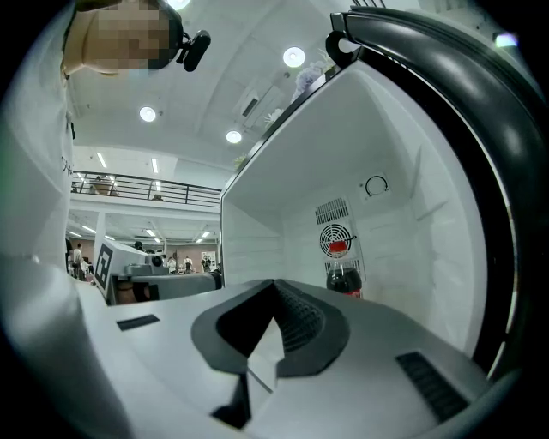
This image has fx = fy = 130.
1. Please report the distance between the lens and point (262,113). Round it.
3.0m
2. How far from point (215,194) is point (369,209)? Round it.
4.7m
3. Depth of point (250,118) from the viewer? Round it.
3.0m
